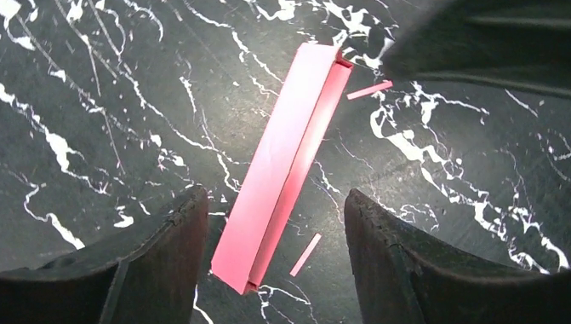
How distant is pixel column 424, row 148 from pixel column 509, row 2, in m?
About 0.175 metres.
How distant is pixel column 49, row 105 from pixel column 271, row 148, in m?
About 0.182 metres.
How distant is pixel column 396, row 173 from pixel column 460, row 78, in m?
About 0.149 metres.
Where along the depth axis is pixel column 49, row 105, counting from the camera, in m?
About 0.256 metres.
Give me the range from the camera to pixel column 396, row 173. (Unit: m)
About 0.272 metres.
